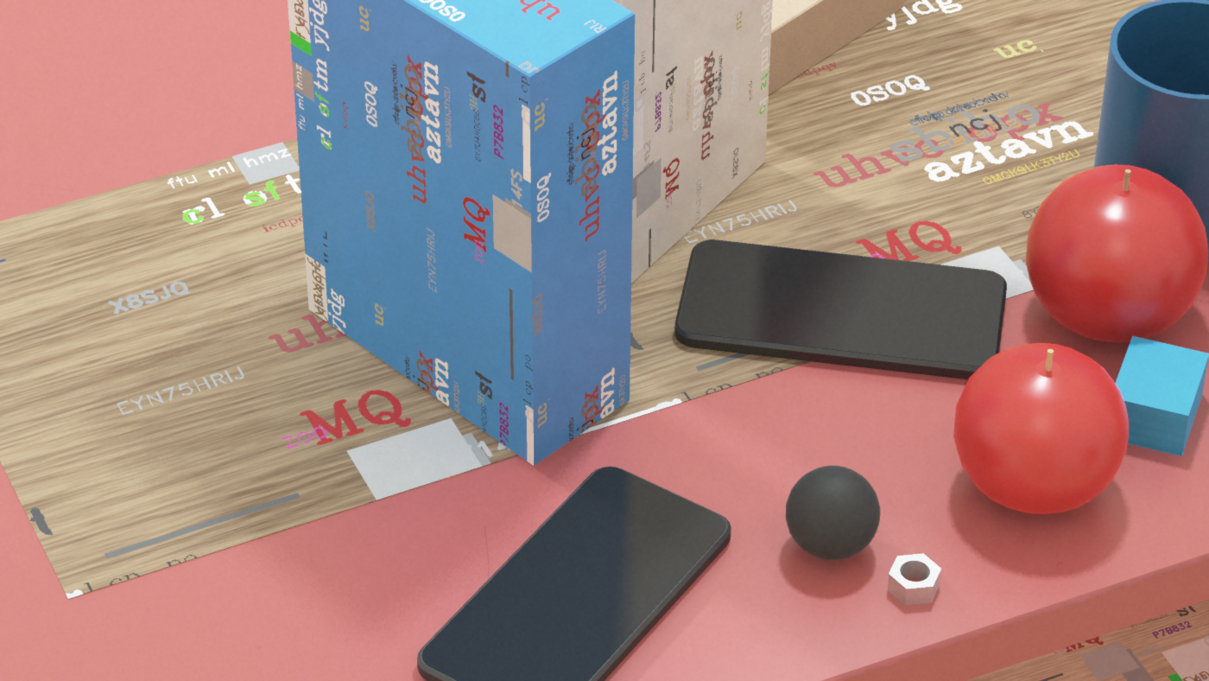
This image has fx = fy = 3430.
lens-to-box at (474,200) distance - 4.7 feet
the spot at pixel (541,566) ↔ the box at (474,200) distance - 0.5 feet
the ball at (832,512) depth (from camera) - 4.7 feet
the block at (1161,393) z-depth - 4.9 feet
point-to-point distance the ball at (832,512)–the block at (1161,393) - 0.6 feet
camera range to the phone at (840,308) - 5.1 feet
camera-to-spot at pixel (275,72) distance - 5.6 feet
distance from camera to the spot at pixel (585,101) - 4.5 feet
